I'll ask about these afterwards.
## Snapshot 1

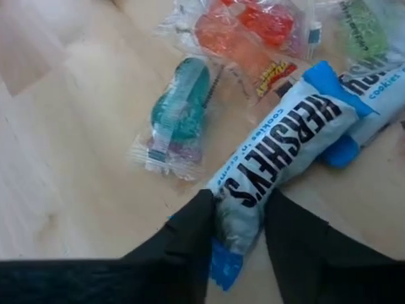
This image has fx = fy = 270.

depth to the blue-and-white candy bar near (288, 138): 9.4 cm
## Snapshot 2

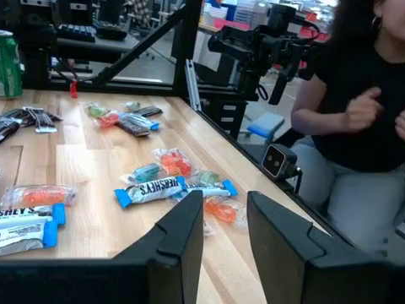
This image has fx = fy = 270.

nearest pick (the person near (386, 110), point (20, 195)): Point (20, 195)
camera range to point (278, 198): 41.1 cm
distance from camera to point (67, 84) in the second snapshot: 65.0 cm
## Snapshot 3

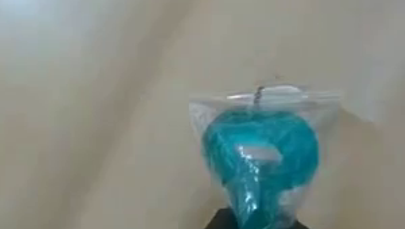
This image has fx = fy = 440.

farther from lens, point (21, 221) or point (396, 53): Point (21, 221)
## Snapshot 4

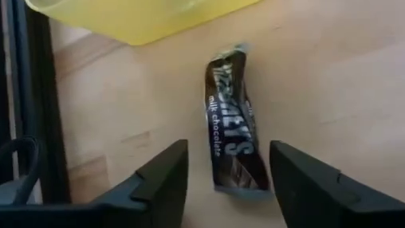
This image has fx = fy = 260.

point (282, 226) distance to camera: 12.9 cm
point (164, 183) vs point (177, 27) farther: Point (177, 27)
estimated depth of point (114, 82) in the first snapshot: 14.9 cm
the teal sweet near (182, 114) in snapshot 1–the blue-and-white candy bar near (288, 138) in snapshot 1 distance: 4.6 cm
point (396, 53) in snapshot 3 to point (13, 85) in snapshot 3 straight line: 17.1 cm
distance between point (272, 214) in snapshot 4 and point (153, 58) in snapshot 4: 11.6 cm
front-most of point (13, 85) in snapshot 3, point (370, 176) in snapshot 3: Point (370, 176) in snapshot 3
